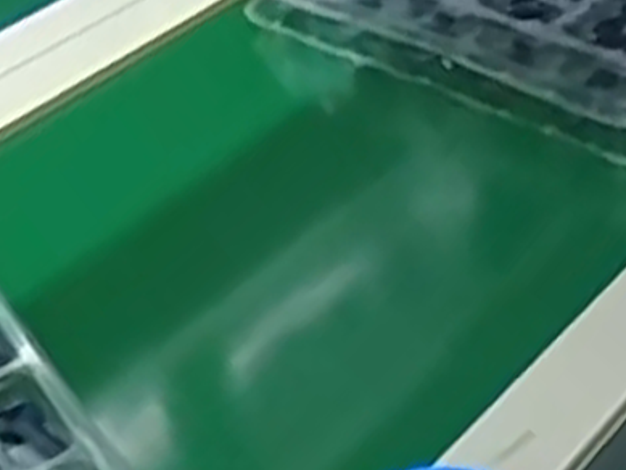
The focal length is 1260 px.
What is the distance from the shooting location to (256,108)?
0.755m

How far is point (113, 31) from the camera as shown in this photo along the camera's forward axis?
2.429ft

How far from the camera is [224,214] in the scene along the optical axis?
82.0 centimetres

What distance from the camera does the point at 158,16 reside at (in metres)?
0.727

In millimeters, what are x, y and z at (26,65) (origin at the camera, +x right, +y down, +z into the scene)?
(-167, -100, 758)

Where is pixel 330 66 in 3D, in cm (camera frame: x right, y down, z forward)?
(1.0, -9.3, 69.4)

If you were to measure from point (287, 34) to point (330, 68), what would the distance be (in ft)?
0.098

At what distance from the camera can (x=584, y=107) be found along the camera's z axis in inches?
22.24

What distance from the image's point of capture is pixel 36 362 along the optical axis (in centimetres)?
45.0

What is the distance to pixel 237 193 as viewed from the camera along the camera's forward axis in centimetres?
80.7

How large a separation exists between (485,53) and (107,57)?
0.250 metres

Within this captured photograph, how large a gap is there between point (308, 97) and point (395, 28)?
0.363 ft

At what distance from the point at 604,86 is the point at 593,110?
0.040ft

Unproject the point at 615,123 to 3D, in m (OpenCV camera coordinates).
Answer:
(0.136, -0.050, 0.554)

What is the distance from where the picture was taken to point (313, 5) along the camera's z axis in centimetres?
66.2

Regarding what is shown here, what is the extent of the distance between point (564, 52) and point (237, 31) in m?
0.221

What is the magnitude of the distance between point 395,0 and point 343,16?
31 mm

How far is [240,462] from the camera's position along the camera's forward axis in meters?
1.108
